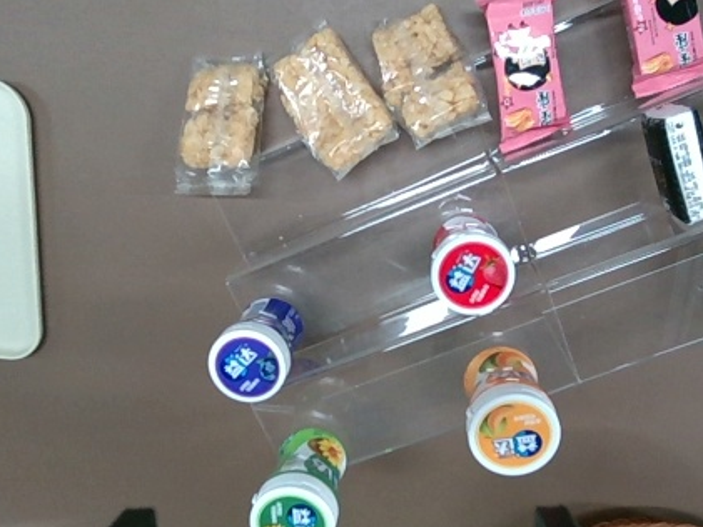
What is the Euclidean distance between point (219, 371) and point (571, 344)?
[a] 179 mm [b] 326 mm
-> b
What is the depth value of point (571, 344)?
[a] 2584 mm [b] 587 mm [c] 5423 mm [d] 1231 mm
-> b
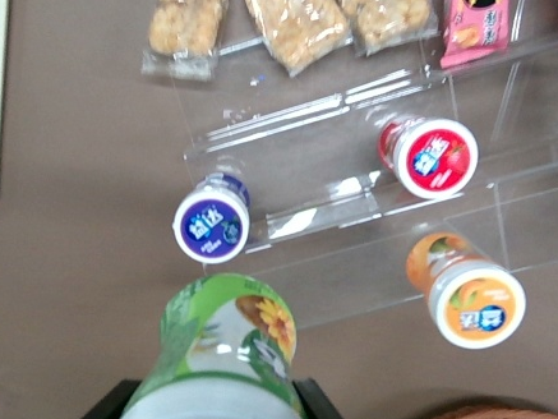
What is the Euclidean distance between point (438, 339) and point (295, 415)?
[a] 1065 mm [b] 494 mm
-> b
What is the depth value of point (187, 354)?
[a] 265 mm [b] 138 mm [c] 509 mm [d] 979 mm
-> b
